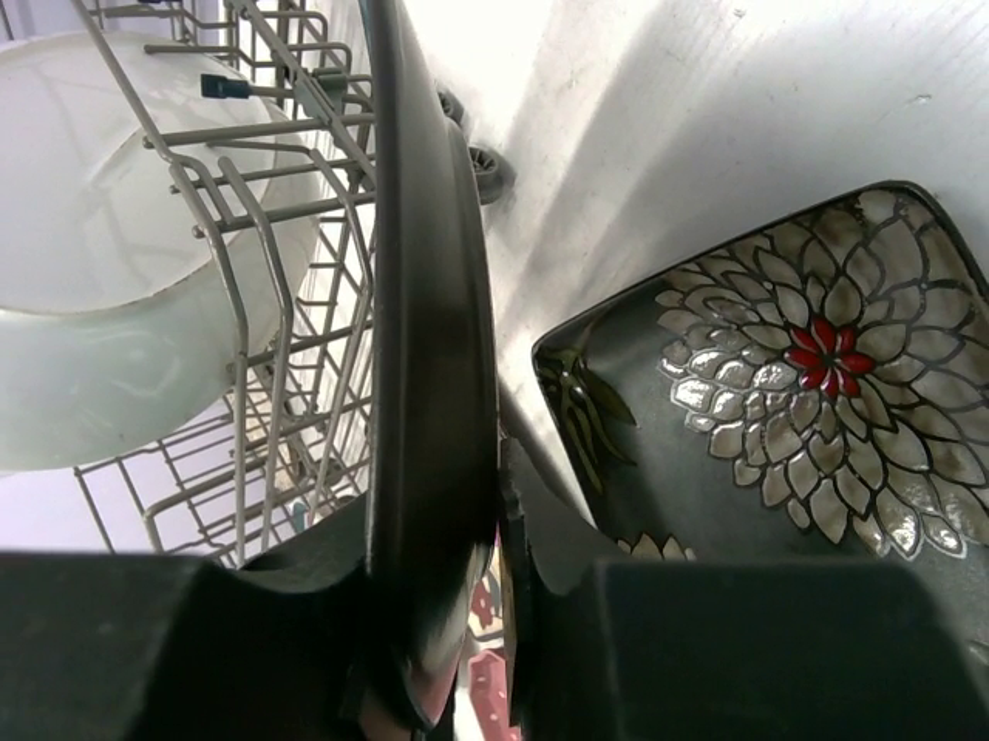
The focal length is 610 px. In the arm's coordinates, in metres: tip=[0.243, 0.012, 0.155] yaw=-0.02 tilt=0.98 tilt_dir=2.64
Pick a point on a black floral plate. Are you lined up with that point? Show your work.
Black floral plate: at (774, 402)
Spot straight below the gripper: (762, 325)
Gap right in the image ≈ 0.010 m
Gap up in the image ≈ -0.029 m
Image right, in the arm's axes = (cos(yaw), sin(yaw)) = (cos(-0.02), sin(-0.02)) = (1.000, -0.020)
Image up, in the arm's axes = (-sin(yaw), cos(yaw)) = (0.020, 1.000)
Move = gap right × image right + gap up × image up = 0.010 × (1.000, -0.020) + (-0.029) × (0.020, 1.000) = (0.009, -0.029) m
Target = tip + move = (0.243, 0.012) + (0.009, -0.029) = (0.252, -0.017) m
Distance to move = √(0.009² + (-0.029)²) = 0.030 m
Lined up (within 0.02 m)? 0.030 ≥ 0.02, so no
